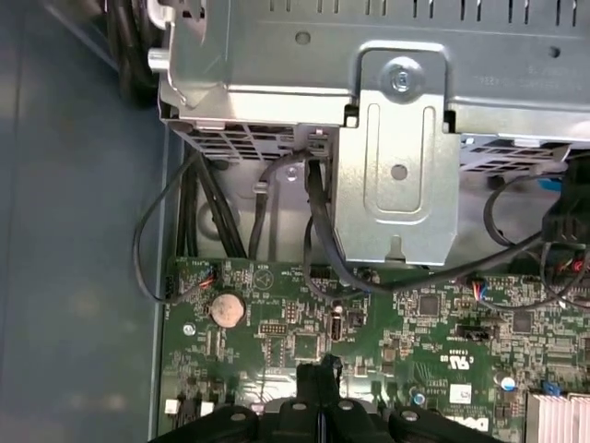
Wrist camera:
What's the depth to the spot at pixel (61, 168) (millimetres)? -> 129 mm
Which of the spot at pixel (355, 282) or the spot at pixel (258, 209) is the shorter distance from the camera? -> the spot at pixel (355, 282)
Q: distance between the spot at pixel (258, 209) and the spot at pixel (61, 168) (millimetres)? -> 127 mm
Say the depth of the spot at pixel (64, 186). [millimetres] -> 131 mm
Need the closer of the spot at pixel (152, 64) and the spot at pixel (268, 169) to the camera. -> the spot at pixel (152, 64)
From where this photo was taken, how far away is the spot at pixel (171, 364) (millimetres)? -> 226 mm
